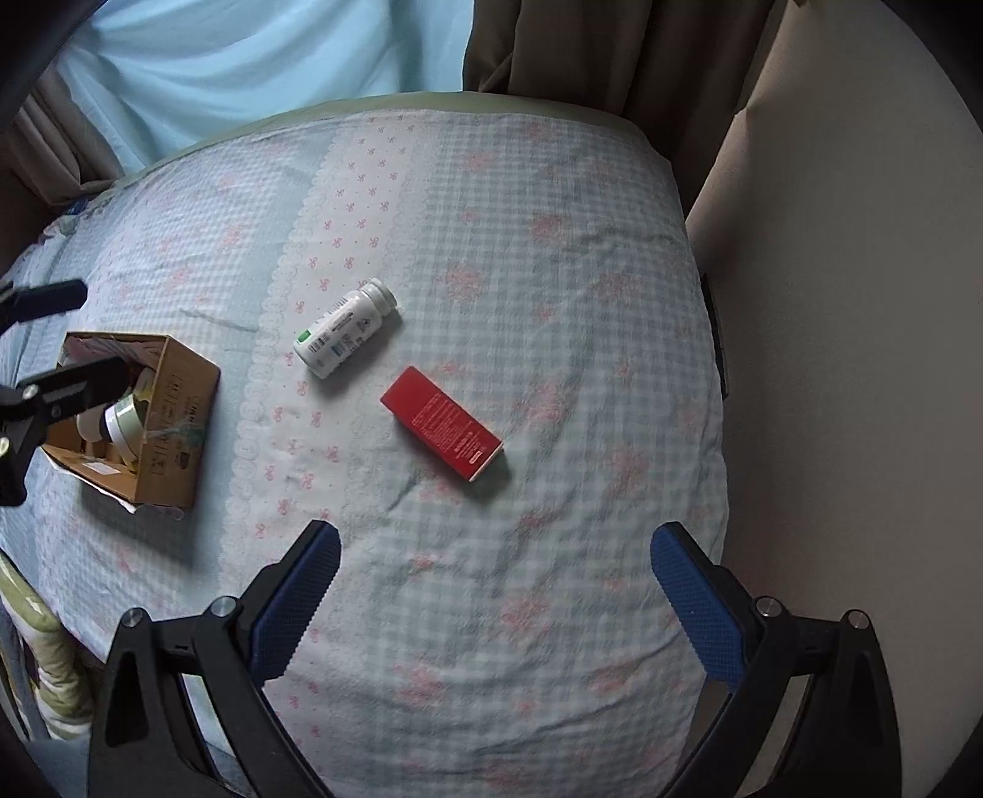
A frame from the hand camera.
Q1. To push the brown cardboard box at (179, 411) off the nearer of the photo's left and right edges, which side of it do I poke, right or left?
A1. Right

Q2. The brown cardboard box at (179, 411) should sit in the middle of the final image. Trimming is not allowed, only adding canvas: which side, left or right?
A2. Left

